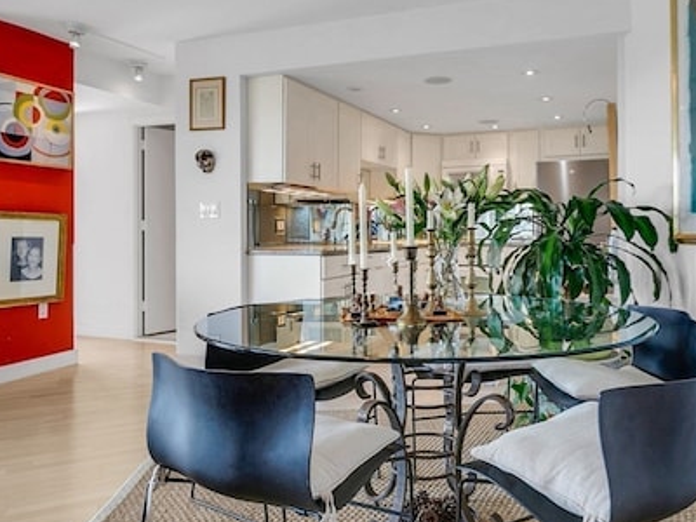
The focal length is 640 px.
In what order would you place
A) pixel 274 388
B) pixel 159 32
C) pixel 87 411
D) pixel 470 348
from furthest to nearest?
pixel 159 32, pixel 87 411, pixel 470 348, pixel 274 388

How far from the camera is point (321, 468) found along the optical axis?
1499mm

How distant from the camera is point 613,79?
4552mm

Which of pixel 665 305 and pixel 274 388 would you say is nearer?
pixel 274 388

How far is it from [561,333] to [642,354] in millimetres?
719

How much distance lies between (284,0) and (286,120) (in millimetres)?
873

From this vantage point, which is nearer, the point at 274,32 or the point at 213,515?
the point at 213,515

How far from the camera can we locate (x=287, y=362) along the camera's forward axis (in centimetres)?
253

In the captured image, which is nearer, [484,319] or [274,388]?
[274,388]

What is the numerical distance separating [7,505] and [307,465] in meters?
1.73

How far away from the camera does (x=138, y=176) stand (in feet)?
20.5

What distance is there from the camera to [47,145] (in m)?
4.72

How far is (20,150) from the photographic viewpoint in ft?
14.8

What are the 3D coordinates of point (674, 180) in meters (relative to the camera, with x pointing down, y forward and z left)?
(-0.38, 2.83, -1.52)

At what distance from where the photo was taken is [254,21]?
4.23m

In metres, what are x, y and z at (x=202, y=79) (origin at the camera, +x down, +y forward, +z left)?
(-1.32, 4.65, 1.04)

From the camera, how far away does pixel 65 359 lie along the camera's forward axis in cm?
500

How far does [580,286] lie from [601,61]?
1.95 meters

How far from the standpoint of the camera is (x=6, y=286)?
14.8 ft

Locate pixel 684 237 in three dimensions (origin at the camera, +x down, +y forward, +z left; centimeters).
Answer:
(-11, 274, -152)

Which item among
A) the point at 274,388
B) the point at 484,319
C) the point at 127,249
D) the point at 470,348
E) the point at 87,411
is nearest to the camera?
the point at 274,388

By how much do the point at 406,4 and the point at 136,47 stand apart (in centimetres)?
222

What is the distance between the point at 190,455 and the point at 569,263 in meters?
1.96
